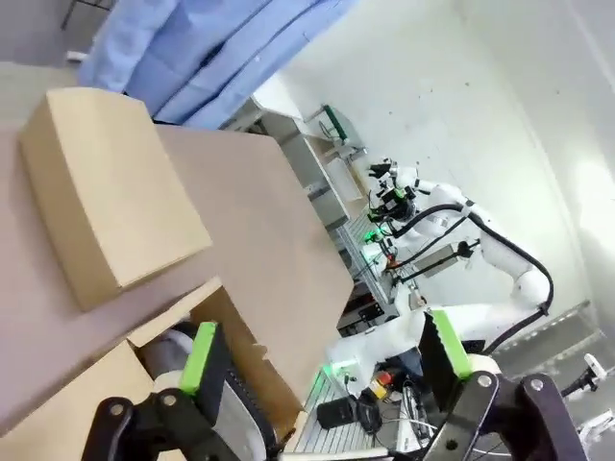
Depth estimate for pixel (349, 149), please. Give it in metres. 2.540 metres
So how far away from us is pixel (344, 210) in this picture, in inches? 80.0 inches
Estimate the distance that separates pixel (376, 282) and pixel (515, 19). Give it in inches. 92.8 inches
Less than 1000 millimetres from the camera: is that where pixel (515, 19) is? No
